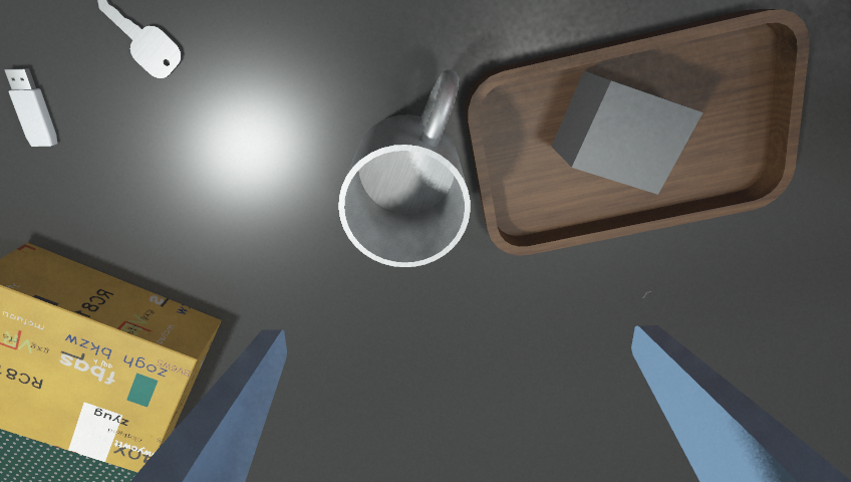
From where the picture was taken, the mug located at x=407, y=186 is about 33.0 centimetres away.
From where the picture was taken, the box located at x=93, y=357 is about 33.3 centimetres away.
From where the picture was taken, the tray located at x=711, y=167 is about 32.9 centimetres away.
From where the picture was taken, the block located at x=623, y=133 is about 27.1 centimetres away.
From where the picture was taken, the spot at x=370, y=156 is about 24.7 centimetres away.
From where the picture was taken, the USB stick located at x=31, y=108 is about 30.0 centimetres away.
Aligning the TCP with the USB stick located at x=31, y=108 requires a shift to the left.
